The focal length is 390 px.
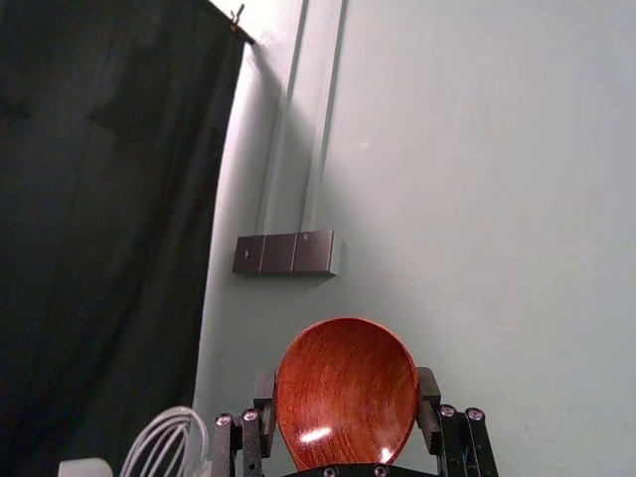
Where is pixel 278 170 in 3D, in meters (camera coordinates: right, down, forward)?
(-0.098, -0.176, 1.001)

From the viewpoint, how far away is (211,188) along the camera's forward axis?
3.364ft

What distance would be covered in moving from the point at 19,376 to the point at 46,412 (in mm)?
91

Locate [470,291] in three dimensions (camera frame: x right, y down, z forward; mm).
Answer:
(259, 89, 661)

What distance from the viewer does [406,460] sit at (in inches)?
25.07

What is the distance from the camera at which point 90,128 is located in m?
0.824

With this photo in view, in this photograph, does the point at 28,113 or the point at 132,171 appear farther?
the point at 132,171

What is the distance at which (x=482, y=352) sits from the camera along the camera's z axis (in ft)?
2.048

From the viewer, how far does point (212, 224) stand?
3.251 ft

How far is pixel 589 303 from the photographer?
22.43 inches

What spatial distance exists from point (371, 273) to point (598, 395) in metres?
0.394

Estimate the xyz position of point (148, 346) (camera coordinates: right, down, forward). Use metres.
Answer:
(-0.368, 0.234, 0.850)

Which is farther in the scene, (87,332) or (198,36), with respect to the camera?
(198,36)

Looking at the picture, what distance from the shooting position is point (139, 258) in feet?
2.852

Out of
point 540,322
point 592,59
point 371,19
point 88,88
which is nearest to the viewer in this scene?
point 540,322

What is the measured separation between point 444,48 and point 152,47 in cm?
69.5

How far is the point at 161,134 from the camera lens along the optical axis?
3.138 feet

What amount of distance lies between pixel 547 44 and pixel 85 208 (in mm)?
952

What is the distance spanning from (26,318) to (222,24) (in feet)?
3.034

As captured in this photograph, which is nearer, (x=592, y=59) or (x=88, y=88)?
(x=592, y=59)

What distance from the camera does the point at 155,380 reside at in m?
0.834

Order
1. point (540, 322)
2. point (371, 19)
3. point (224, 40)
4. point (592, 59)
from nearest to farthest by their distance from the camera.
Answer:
point (540, 322) → point (592, 59) → point (371, 19) → point (224, 40)

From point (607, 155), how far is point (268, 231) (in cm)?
68.2
